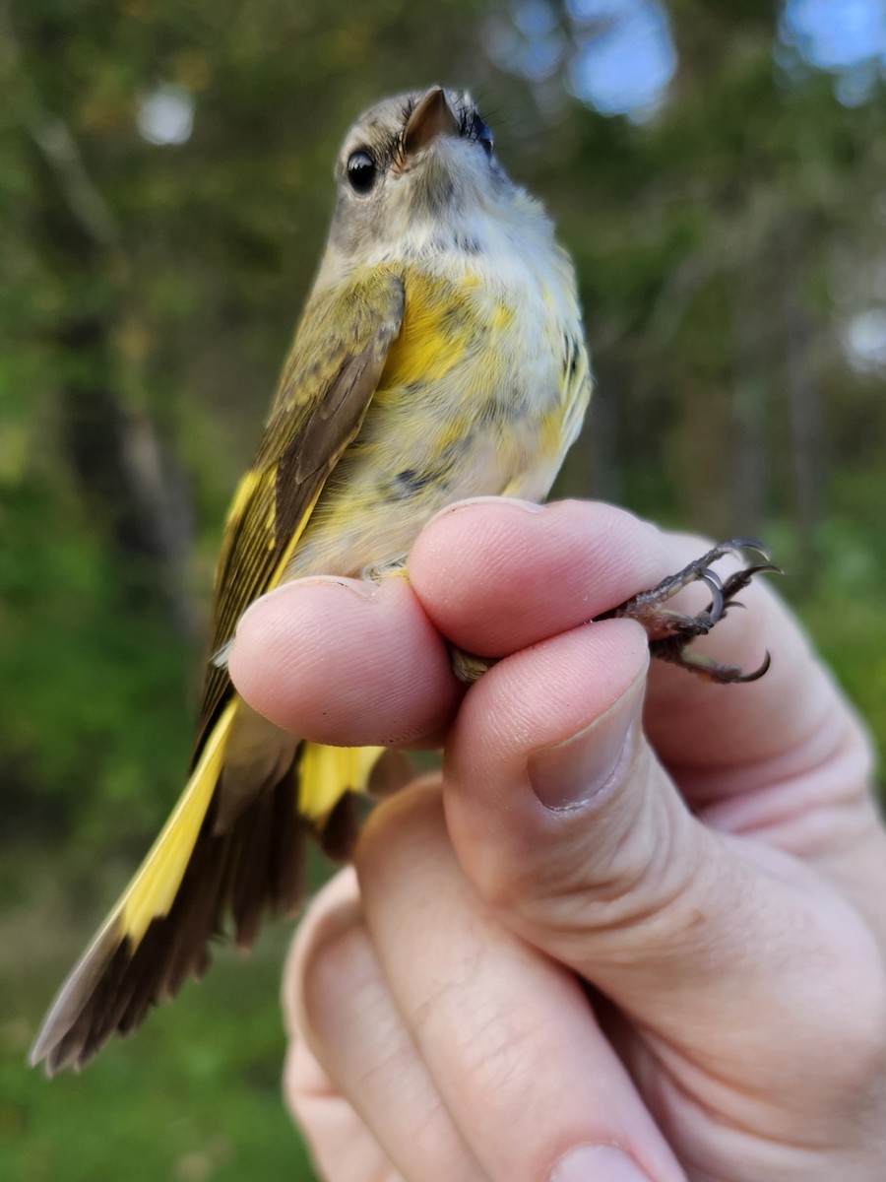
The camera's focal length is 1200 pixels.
Q: Which is at a greater distance from the camera, pixel [822, 802] or pixel [329, 672]?
A: Comparing pixel [329, 672] and pixel [822, 802], the more distant object is pixel [822, 802].
Q: Judging from the image, how far is pixel [421, 871] from the small songbird at [356, 497]? A rough figure will do.
A: The direct distance between pixel [421, 871] and the small songbird at [356, 497] works out to 4 cm.
Q: distance from camera to the small songbird at [356, 497]? A rough figure will do.
A: Relative to the camera, the small songbird at [356, 497] sits at a depth of 12 cm.
Q: Please estimate how far pixel [822, 802] lies from pixel [600, 952]. A rough figure will do.
A: The 3D distance between pixel [822, 802] and pixel [600, 952] comes to 4 cm.
Q: Give me the depth of pixel [421, 871]. A rough figure will do.
A: The camera sees pixel [421, 871] at a depth of 13 cm.
